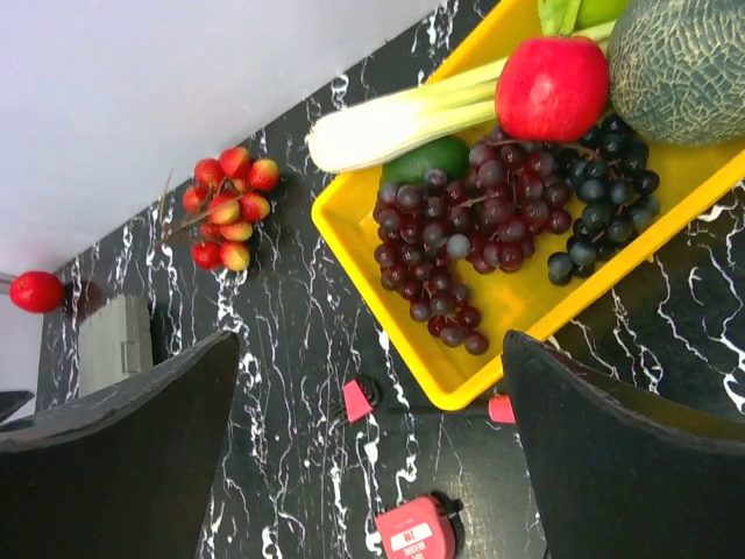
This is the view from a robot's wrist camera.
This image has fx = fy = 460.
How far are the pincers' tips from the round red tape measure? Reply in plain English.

The separation between the fingertips and the round red tape measure measures 288 mm.

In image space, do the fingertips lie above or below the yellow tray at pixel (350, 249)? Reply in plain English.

The fingertips appear below the yellow tray at pixel (350, 249) in the camera image.

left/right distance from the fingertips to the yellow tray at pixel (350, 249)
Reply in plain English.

Relative to the jaws, the side-to-side position of the yellow tray is 22 mm to the left.

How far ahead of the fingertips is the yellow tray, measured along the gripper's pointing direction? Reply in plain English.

The yellow tray lies ahead of the gripper tips, along the gripper axis, by 225 mm.

